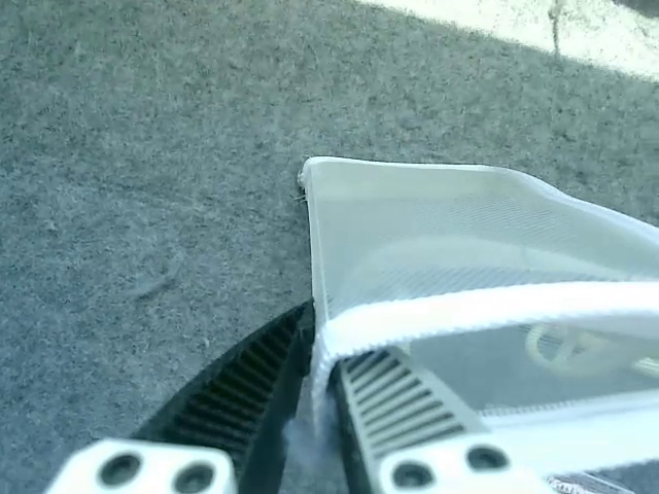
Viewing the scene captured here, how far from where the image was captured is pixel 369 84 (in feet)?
0.978

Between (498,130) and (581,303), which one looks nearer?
(581,303)

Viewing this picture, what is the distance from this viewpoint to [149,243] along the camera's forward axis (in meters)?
0.293

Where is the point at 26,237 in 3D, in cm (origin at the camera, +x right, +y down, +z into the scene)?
(-19.0, -0.6, 29.2)

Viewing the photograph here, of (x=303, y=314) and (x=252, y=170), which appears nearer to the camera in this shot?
(x=303, y=314)

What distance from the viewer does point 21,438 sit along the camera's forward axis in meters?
0.289

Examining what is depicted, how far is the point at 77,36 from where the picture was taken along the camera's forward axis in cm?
29.6

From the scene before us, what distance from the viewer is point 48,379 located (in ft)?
0.953

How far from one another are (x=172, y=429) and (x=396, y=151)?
0.243m

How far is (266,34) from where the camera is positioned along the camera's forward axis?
11.71 inches

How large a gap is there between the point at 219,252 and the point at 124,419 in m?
0.119

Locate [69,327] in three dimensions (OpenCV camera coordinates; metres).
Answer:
(-0.162, 0.051, 0.291)

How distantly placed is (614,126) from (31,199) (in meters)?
0.374

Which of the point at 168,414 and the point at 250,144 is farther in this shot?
the point at 250,144

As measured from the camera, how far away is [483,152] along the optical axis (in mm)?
298

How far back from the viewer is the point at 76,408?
29.0 centimetres

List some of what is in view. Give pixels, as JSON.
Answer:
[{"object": "pouch", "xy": [463, 237]}]

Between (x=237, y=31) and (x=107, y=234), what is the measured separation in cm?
15.2
